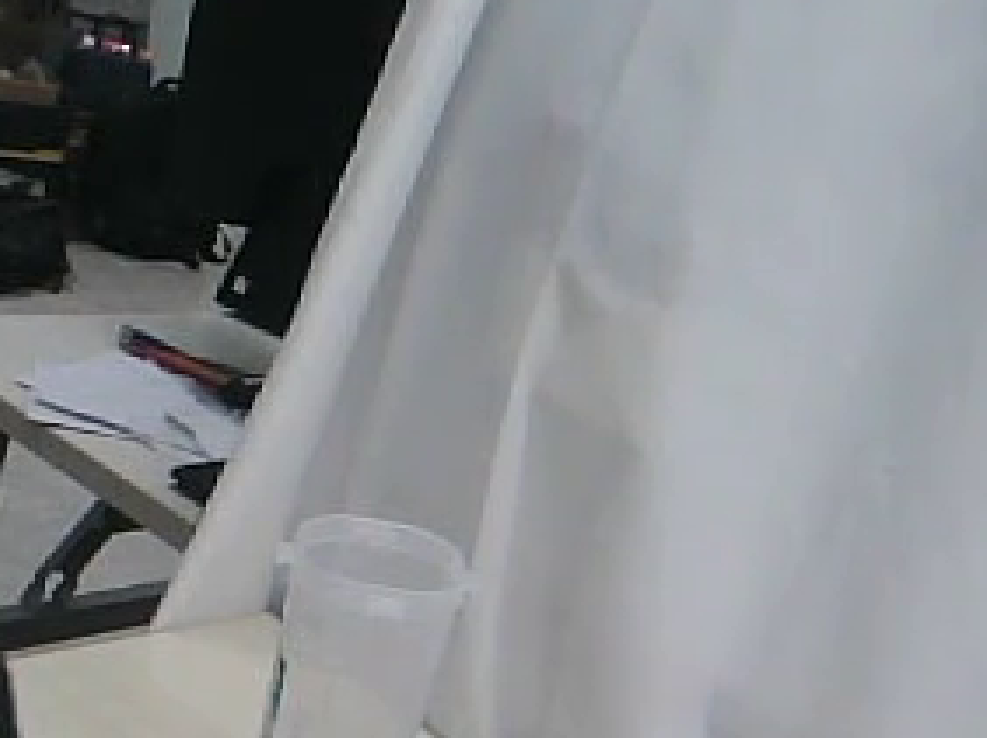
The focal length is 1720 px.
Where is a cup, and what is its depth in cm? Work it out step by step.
Position in the image: (376, 589)
Opposite edges: (268, 709), (417, 732)
Size in pixels = √((417 − 268)² + (732 − 709)²) = 151 px
Physical size ≈ 7.0 cm
Depth = focal length × physical size ÷ size in pixels = 1720 × 7.0 ÷ 151 = 79.7 cm
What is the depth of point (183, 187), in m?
1.521
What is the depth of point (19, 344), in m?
1.598
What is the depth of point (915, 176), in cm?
87.0
